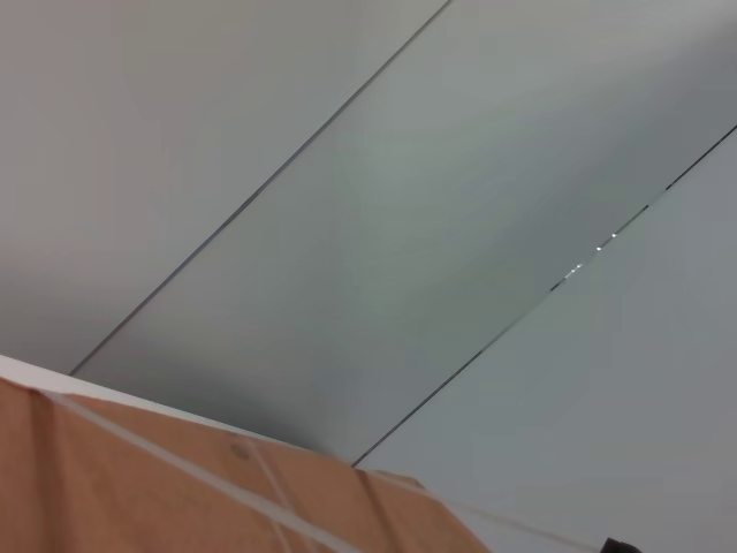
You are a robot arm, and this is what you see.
Between pixel (498, 197) and pixel (471, 505), which is further from where the shot was taken?
Pixel (471, 505).
What depth would a depth sensor at the camera report for pixel (177, 159)?
18.6 inches.
Looking at this photo, is pixel (202, 408) or pixel (685, 355) farther from where the picture was taken?
Pixel (685, 355).
Along the viewing direction, how far away is pixel (340, 32)?
18.6 inches.
Depth to pixel (164, 72), please.
17.0 inches.
